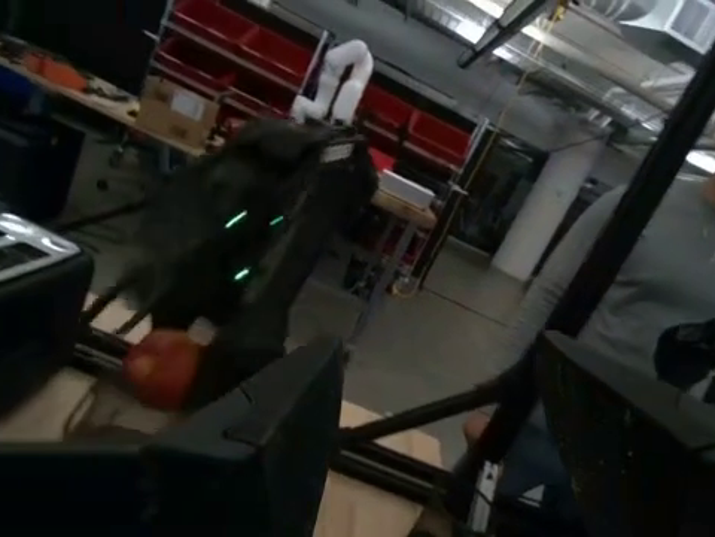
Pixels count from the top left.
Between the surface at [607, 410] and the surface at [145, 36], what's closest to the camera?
The surface at [607, 410]
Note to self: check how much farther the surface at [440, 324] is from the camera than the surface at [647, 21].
Approx. 1.13 m
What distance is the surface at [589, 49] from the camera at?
Approx. 4.08 m
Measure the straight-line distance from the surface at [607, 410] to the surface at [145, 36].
Approx. 4.94 m
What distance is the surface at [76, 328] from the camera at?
Approx. 0.63 m
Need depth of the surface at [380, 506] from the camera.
Approx. 0.67 m
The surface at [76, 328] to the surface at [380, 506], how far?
Approx. 0.46 m
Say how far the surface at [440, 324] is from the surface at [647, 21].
Approx. 2.80 m
